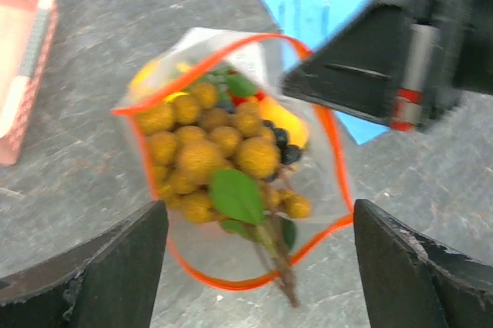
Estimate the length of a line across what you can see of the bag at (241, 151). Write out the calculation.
True size ~ 12.5 cm
Edge pixels: (151, 189), (332, 114)
Size in the image = sqrt((332 - 151)**2 + (189 - 114)**2) = 196 px
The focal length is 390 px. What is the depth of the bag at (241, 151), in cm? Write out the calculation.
Distance = focal length * true size / size in the image = 390 * 12.5 / 196 = 24.9 cm
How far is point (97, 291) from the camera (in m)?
0.09
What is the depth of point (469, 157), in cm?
58.5
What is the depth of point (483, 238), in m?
0.54
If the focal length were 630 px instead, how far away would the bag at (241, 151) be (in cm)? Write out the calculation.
Distance = focal length * true size / size in the image = 630 * 12.5 / 196 = 40.2 cm
